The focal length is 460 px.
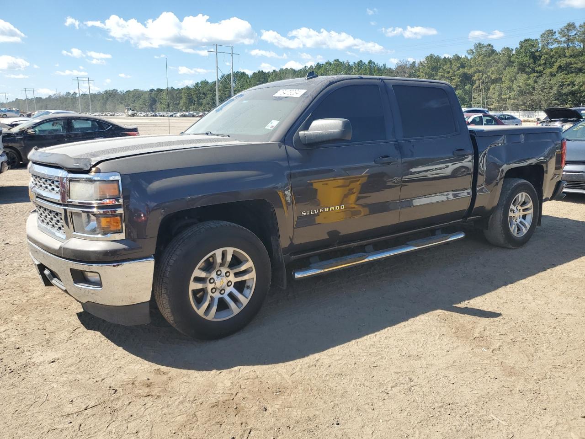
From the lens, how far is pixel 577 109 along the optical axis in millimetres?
16297

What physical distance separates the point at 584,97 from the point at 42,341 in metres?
83.3

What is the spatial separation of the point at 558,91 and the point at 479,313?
80.1 meters

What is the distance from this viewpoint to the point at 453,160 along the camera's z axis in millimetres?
4785

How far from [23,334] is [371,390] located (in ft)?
8.67

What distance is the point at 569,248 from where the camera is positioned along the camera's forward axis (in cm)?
579

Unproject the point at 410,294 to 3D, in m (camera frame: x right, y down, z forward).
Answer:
(1.11, 0.71, 4.32)

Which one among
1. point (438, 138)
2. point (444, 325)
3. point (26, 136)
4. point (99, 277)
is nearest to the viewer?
point (99, 277)

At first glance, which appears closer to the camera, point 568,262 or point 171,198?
point 171,198

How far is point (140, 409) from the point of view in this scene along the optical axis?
8.73 ft

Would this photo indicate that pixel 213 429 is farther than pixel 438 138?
No

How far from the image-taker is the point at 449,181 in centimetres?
477

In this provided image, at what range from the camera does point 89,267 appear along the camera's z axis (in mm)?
2969

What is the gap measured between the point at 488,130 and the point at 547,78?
82158mm

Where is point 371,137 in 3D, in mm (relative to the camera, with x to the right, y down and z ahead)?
(722, -752, 4199)

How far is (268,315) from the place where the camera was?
3.89m

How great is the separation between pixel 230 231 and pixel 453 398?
5.98 ft

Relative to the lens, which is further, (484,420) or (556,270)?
(556,270)

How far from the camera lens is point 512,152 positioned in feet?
17.9

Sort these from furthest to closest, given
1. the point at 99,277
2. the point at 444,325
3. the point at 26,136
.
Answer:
the point at 26,136 > the point at 444,325 > the point at 99,277

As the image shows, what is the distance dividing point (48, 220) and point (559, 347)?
12.8 feet

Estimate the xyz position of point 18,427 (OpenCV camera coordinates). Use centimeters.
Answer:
(-148, 113, 249)

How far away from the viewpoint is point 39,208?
3.60 meters
